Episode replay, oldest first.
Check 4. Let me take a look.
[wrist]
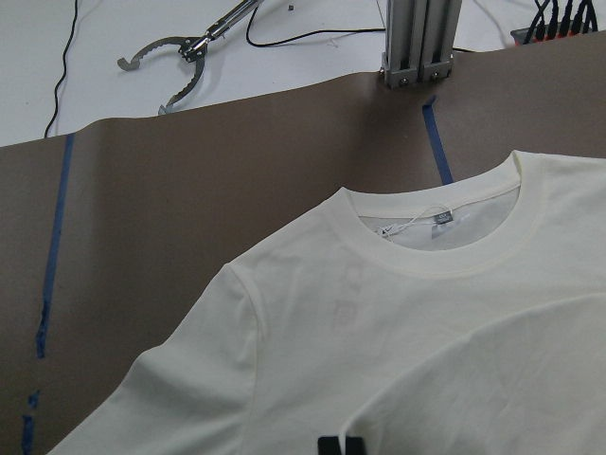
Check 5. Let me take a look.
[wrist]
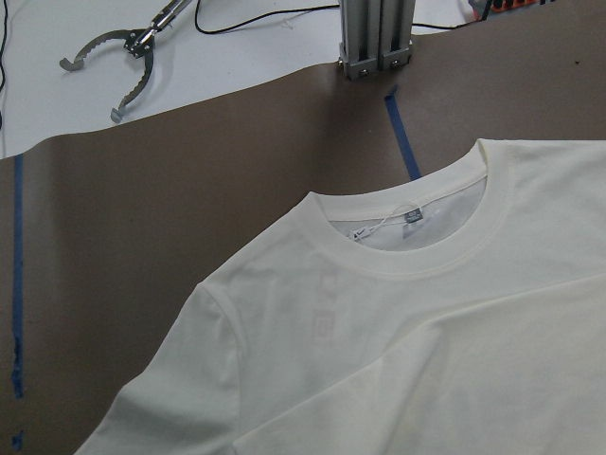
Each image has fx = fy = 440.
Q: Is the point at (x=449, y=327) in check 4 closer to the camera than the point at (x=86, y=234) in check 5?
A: yes
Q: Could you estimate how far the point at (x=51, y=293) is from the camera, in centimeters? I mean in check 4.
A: 42.4 centimeters
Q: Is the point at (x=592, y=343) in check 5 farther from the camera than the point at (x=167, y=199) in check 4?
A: no
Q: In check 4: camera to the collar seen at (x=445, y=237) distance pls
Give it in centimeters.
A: 39.0 centimeters
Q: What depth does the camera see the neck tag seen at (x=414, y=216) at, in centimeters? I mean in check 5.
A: 39.6 centimeters
